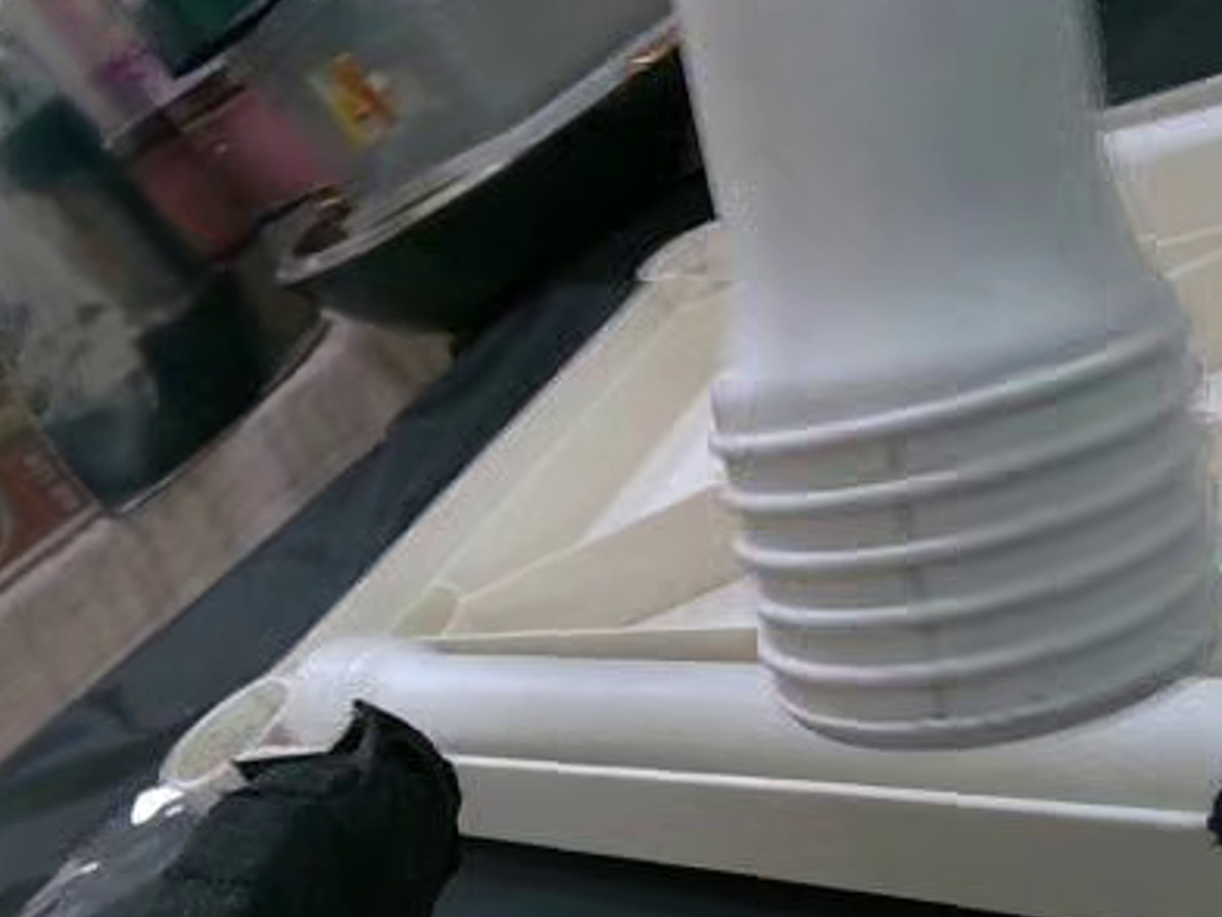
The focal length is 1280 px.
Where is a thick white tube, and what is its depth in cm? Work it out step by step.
Position in the image: (961, 435)
Edge pixels: (733, 324), (1147, 270)
Span in pixels = sqrt((1147 - 733)^2 + (324 - 270)^2) = 418 px
Actual span ≈ 4.0 cm
Depth = focal length * actual span / span in pixels = 1280 * 4.0 / 418 = 12.2 cm
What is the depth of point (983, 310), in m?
0.11
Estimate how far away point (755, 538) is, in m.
0.13
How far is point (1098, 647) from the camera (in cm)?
11.7
